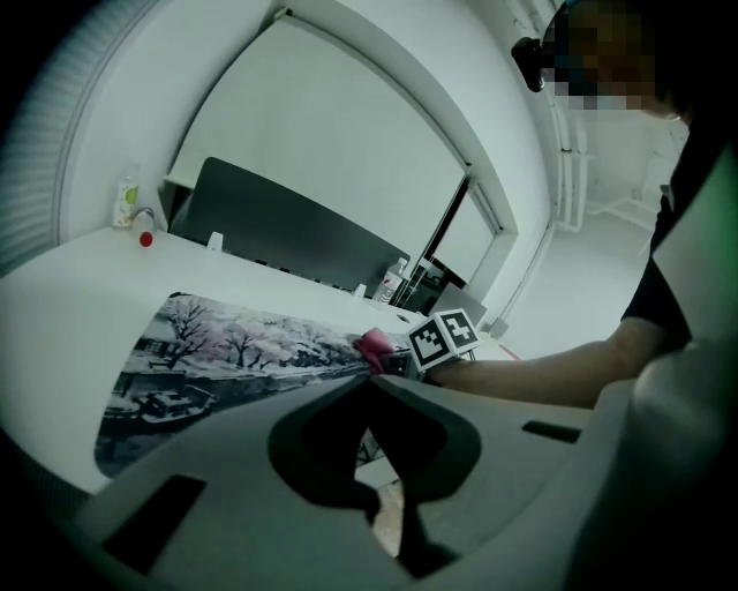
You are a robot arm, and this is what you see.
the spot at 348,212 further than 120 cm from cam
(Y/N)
N
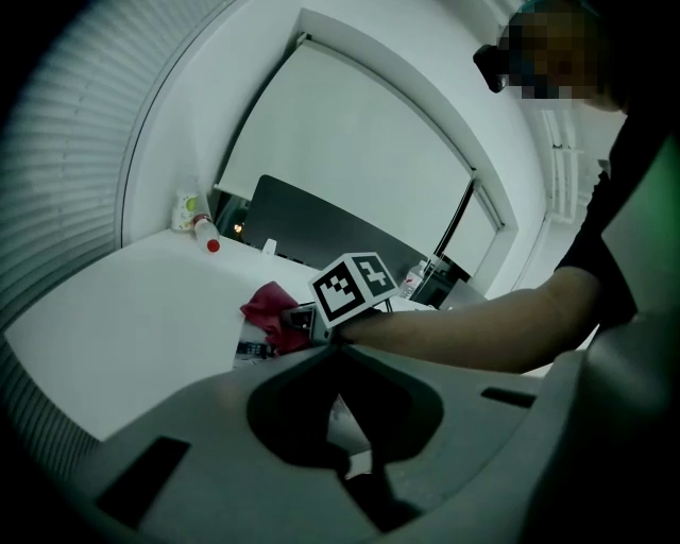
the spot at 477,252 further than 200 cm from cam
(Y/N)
N
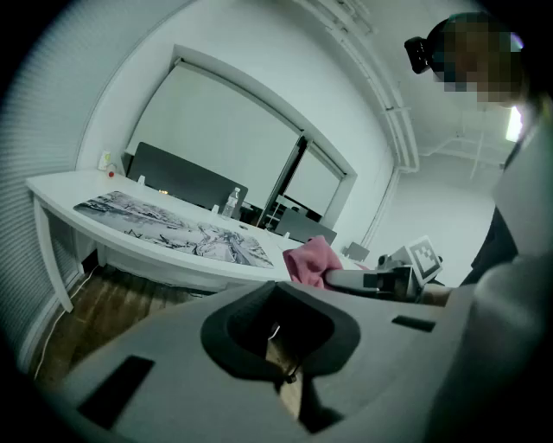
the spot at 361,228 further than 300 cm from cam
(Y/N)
N
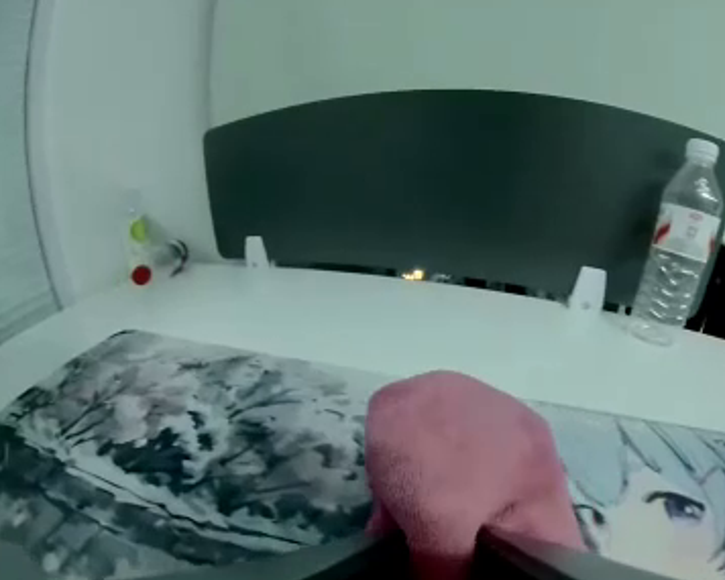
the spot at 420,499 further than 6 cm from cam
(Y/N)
Y
